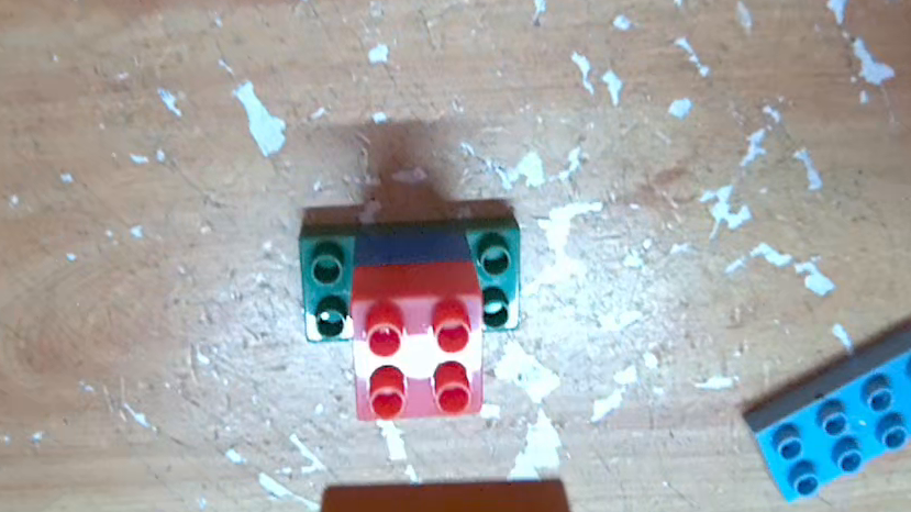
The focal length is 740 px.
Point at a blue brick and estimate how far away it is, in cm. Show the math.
Location: (848, 416)
Edges: (829, 366), (878, 456)
Size in the image = sqrt((878 - 829)^2 + (456 - 366)^2) = 102 px
Physical size: about 3.5 cm
Distance from the camera = focal length * physical size / size in the image = 740 * 3.5 / 102 = 25.4 cm
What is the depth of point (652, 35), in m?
0.21
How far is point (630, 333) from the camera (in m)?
0.24
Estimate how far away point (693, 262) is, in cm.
23.3
